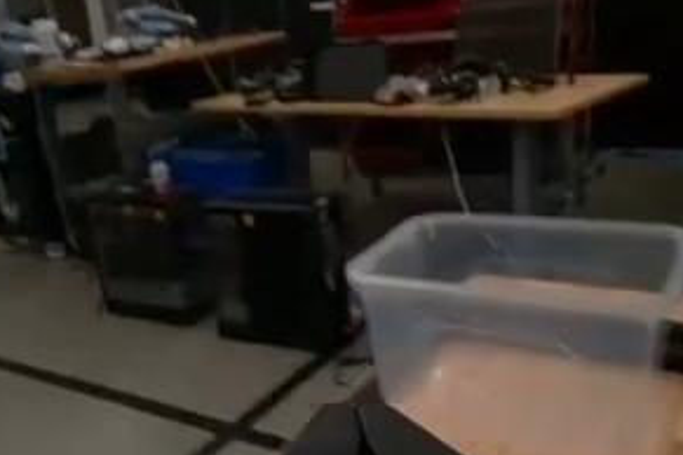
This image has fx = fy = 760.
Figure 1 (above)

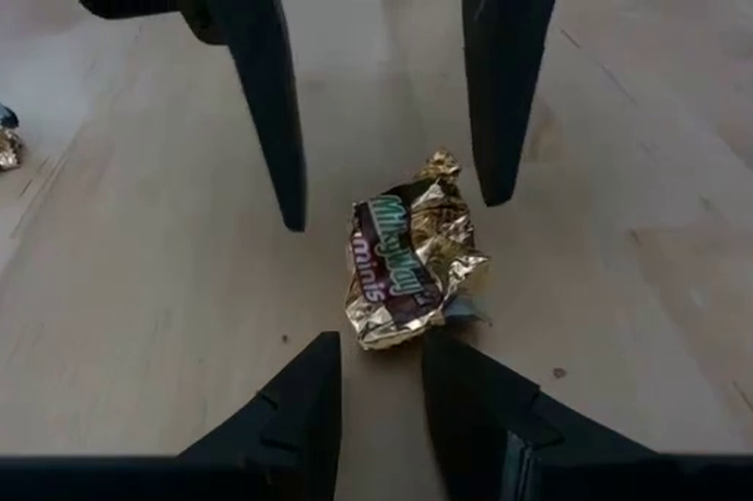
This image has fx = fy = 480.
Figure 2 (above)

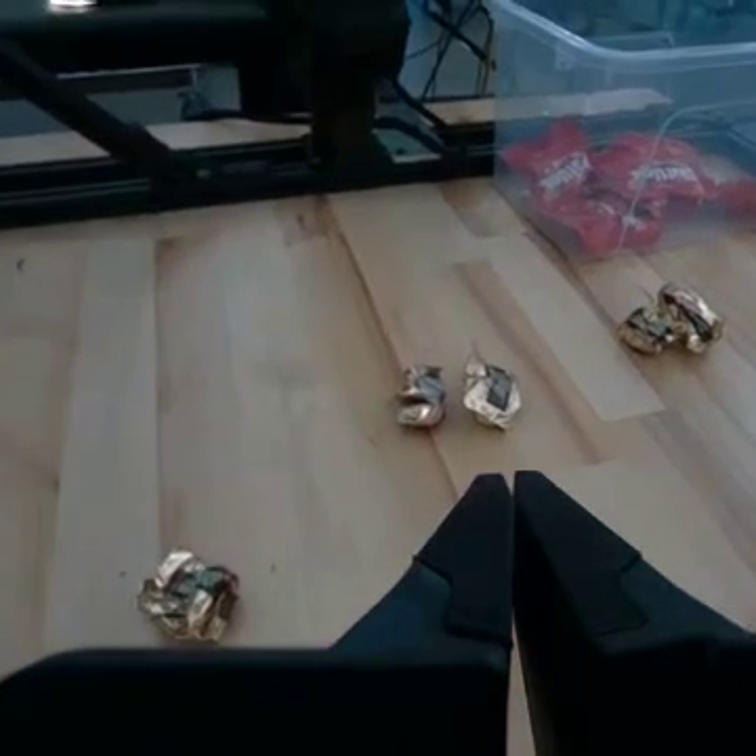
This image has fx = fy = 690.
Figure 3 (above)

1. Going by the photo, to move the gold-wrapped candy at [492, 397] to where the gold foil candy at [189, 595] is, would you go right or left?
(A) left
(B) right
(A) left
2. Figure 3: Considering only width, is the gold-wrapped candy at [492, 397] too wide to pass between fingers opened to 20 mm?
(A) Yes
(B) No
(A) Yes
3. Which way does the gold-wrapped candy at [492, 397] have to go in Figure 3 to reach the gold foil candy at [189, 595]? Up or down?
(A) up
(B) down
(B) down
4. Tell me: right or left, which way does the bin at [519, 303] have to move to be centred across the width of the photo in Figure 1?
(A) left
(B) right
(A) left
